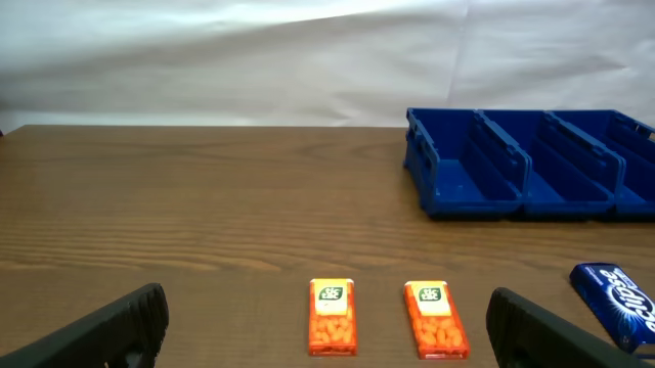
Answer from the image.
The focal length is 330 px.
**need to line up on the orange box at column 333, row 326, how much each way
Reply in plain English.**
I'd say 0.1 in to the right and 5.6 in down.

**Looking at this frame, how far are the fingertips from the blue pack? Reply in plain English.**
Approximately 11.8 in.

**How far ahead of your fingertips is the orange box at column 333, row 326, counting only the way the gripper faces? Reply in plain English.**
Close to 4.5 in.

